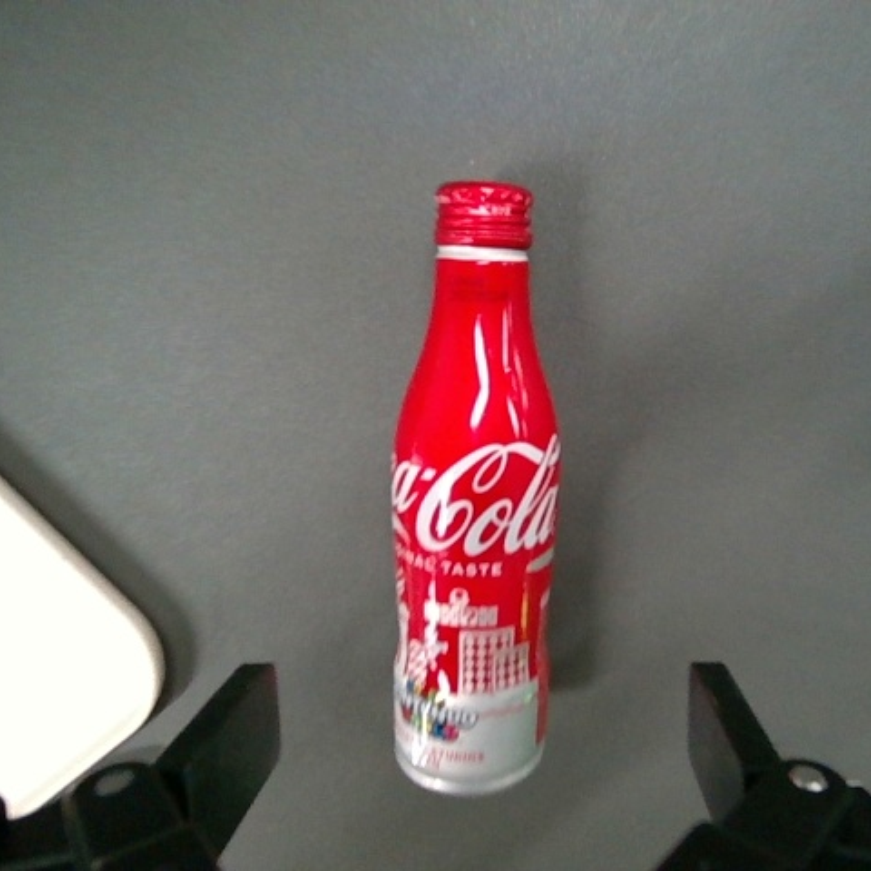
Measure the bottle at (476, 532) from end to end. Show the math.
Physical span ≈ 18.4 cm
Edge pixels: (476, 182), (476, 793)
Span in the image = 793 − 182 = 611 px
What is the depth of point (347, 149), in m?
0.23
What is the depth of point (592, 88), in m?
0.22
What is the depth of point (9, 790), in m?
0.28
